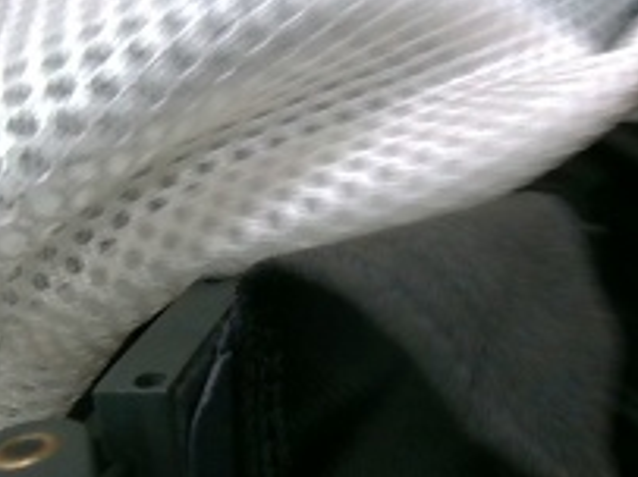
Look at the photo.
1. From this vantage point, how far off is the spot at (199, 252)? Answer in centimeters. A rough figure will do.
About 10 cm
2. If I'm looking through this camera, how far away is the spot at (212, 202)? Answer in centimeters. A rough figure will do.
About 10 cm
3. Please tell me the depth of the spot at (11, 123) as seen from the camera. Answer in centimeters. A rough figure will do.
About 9 cm
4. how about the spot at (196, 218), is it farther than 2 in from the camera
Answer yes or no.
Yes
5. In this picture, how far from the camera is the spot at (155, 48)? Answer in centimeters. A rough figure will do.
About 9 cm
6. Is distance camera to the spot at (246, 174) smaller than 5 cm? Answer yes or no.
No
